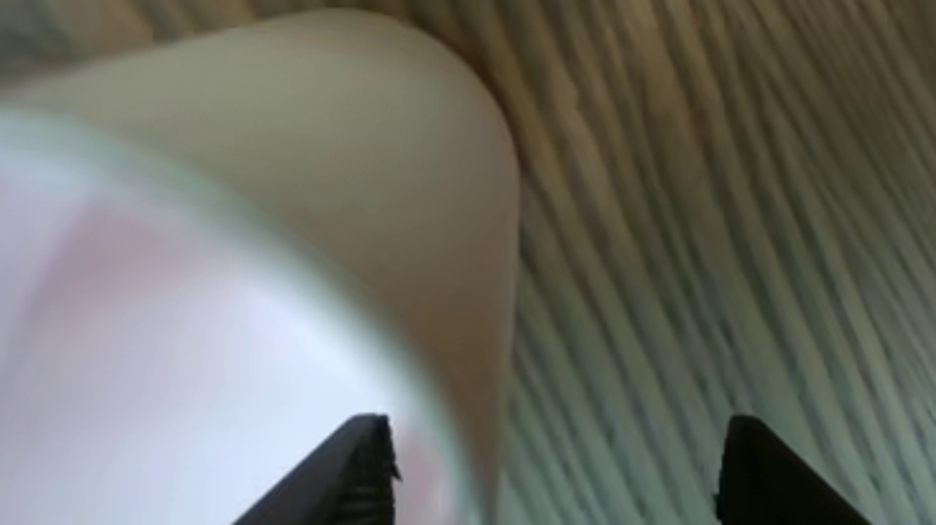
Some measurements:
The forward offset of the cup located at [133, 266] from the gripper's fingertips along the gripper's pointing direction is 4 centimetres.
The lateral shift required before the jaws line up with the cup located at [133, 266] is 7 centimetres to the left.
